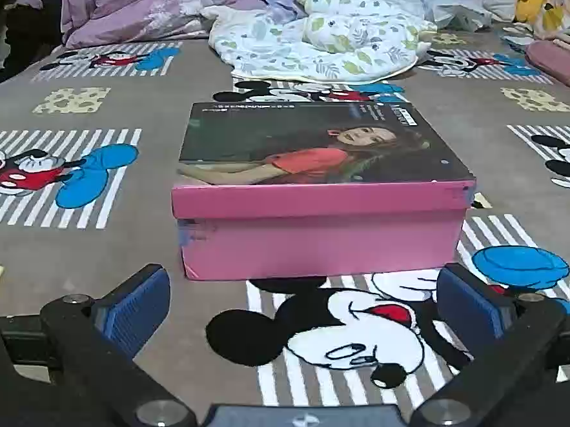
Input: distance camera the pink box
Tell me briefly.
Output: 0.432 meters, roughly.
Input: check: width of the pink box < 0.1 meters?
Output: No
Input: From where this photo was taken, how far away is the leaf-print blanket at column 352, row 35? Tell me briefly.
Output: I'd estimate 1.141 meters.
